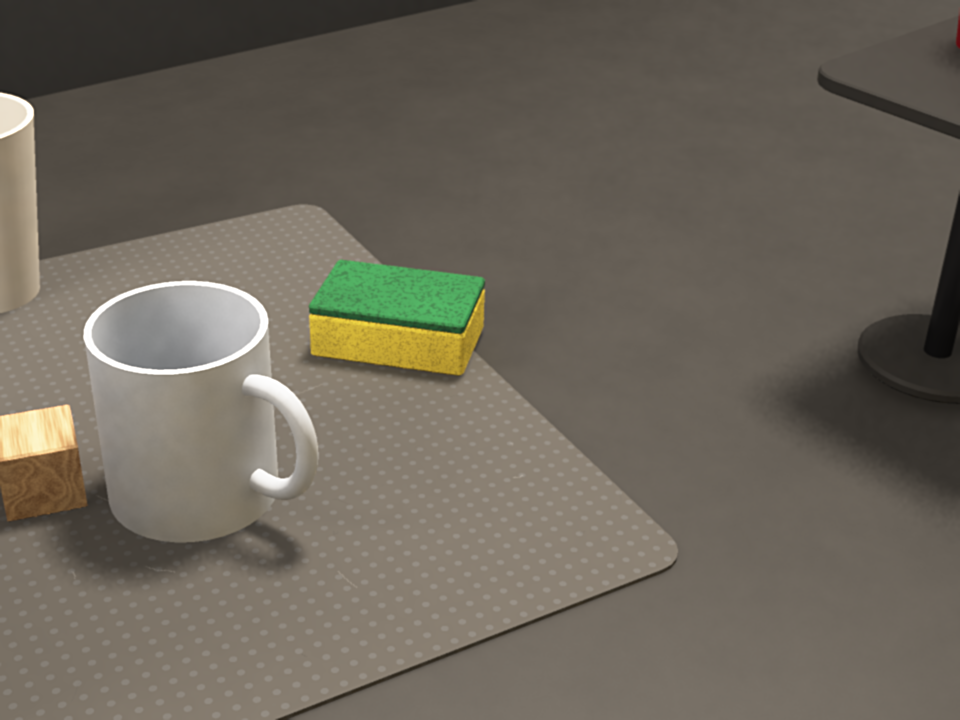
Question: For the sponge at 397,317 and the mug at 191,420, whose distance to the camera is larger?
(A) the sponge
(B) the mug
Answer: A

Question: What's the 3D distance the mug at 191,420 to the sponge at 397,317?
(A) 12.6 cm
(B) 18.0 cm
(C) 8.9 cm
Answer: B

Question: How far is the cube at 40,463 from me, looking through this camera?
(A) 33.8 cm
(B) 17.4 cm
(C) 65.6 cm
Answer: C

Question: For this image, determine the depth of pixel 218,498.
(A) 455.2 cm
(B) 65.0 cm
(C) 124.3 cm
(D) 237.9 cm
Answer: B

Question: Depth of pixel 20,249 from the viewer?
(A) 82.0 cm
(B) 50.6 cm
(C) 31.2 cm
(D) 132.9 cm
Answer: A

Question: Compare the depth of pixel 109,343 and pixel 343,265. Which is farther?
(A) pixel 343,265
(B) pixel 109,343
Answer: A

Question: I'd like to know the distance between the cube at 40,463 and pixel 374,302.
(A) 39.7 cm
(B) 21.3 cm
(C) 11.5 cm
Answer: B

